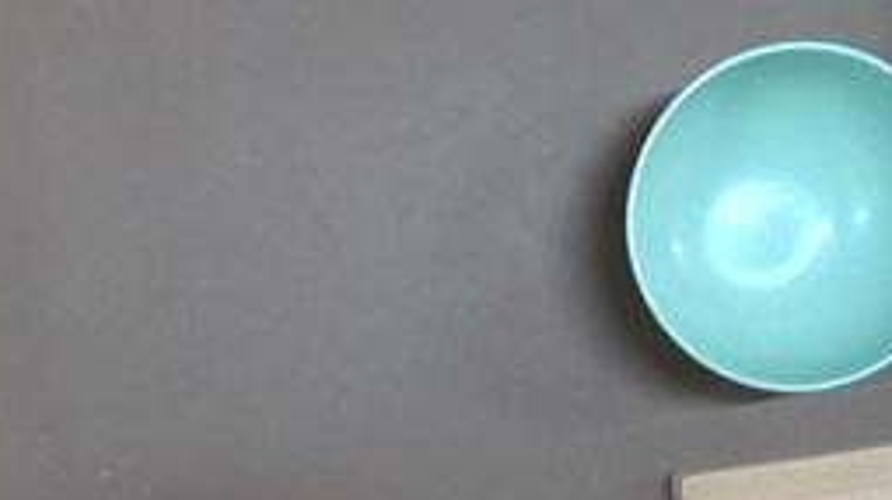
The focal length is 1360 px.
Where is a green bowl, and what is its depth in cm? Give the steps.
Location: (799, 211)
Edge pixels: (799, 43), (799, 389)
Size in pixels = 389 - 43 = 346 px
Actual size ~ 13.5 cm
Distance = focal length * actual size / size in pixels = 1360 * 13.5 / 346 = 53.1 cm
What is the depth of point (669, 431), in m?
0.581
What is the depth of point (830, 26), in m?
0.565
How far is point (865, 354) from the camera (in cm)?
53.4
